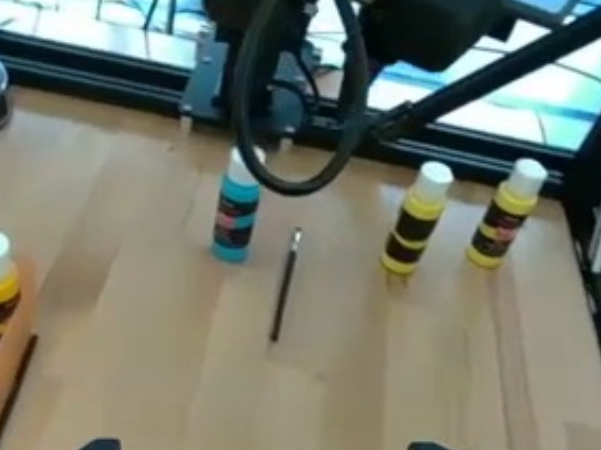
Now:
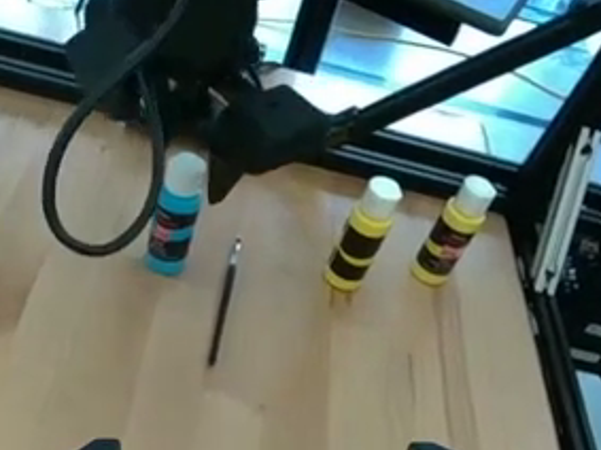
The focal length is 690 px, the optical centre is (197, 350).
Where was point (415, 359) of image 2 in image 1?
[470, 336]
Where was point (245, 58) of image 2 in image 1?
[302, 63]
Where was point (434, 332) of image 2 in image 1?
[489, 311]
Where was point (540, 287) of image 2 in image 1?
[597, 268]
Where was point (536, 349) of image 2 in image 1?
[594, 327]
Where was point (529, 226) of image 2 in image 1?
[587, 210]
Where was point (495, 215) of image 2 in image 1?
[551, 200]
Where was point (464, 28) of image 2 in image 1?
[519, 24]
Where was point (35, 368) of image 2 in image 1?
[112, 343]
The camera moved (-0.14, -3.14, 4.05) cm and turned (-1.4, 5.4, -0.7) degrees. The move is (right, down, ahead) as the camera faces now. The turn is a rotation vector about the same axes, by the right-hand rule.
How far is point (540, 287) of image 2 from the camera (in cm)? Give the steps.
In image 1: (597, 268)
Lens distortion: small
Corrected for the turn = (597, 268) rotated by (1.4, -5.4, 0.7) degrees = (516, 259)
Parallax in y = 259 - 287 = -28 px
Pixels from centre = 259 - 350 = -91 px
Depth = (focal length × move down - pixels from centre × move ahead) / parallax = (690 × (-3.14) - (-91) × 4.05) / (-28) = (-2166.6 - (-368.55)) / (-28) = -1798.05 / (-28) = 64.2 cm
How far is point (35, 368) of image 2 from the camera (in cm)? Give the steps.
In image 1: (112, 343)
Lens distortion: small
Corrected for the turn = (112, 343) rotated by (1.4, -5.4, 0.7) degrees = (45, 324)
Parallax in y = 324 - 368 = -44 px
Pixels from centre = 324 - 350 = -26 px
Depth = (focal length × move down - pixels from centre × move ahead) / parallax = (690 × (-3.14) - (-26) × 4.05) / (-44) = (-2166.6 - (-105.3)) / (-44) = -2061.3 / (-44) = 46.8 cm
